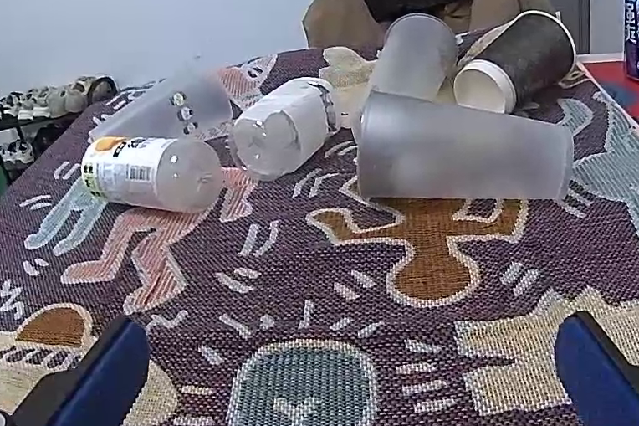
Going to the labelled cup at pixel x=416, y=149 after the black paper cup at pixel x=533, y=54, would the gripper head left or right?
left
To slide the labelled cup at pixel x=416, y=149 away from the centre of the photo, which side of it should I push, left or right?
left
